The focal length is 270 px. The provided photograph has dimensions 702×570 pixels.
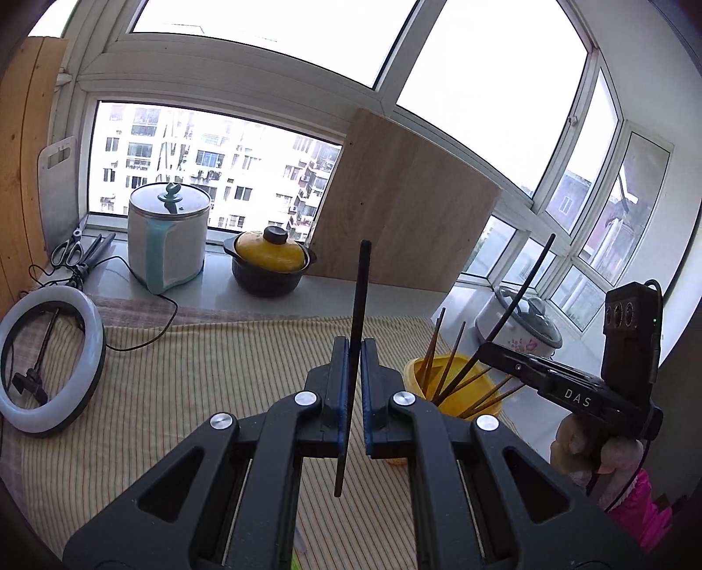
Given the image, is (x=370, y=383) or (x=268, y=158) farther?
(x=268, y=158)

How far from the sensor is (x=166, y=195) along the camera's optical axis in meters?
0.375

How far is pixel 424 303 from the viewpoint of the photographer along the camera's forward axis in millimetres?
761

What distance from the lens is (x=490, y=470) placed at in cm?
4.9

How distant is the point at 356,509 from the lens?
240mm

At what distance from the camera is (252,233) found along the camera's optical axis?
1.671 ft

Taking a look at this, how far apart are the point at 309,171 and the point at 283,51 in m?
0.291

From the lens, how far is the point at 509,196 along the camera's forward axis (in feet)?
2.619

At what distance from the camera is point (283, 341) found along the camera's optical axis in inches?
17.13

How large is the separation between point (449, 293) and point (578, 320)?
119.5cm

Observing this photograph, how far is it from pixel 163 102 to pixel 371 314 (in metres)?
0.639

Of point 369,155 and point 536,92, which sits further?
point 536,92

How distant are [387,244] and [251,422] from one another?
0.635 m

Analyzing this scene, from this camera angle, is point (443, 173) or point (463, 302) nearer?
point (443, 173)

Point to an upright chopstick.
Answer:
(356, 333)

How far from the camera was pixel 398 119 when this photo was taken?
0.558m

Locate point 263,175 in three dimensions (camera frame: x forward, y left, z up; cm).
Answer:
(55.9, 20.1, 23.3)

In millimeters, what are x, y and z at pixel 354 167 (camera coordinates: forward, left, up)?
(536, -5, 233)
